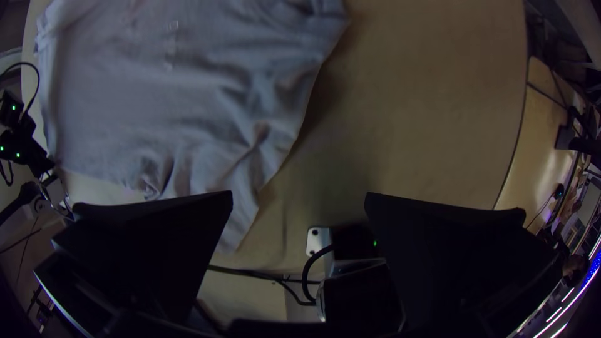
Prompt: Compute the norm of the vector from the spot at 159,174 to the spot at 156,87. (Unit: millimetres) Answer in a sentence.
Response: In the real scene, the spot at 159,174 and the spot at 156,87 are separated by 102 millimeters, point to point.

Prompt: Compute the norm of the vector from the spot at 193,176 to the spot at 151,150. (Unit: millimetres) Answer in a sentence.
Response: In the real scene, the spot at 193,176 and the spot at 151,150 are separated by 65 millimeters, point to point.

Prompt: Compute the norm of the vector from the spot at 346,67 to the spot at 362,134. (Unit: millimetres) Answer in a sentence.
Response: In the real scene, the spot at 346,67 and the spot at 362,134 are separated by 68 millimeters, point to point.

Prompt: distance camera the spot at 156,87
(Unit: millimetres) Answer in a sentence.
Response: Along the camera's viewing axis, the spot at 156,87 is 189 millimeters out.

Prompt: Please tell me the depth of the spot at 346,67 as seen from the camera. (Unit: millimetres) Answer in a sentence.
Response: Looking through the camera, the spot at 346,67 is about 184 millimeters away.

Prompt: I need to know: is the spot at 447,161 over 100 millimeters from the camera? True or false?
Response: True

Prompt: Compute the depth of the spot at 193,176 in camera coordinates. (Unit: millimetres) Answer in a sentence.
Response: Relative to the camera, the spot at 193,176 sits at a depth of 221 millimeters.

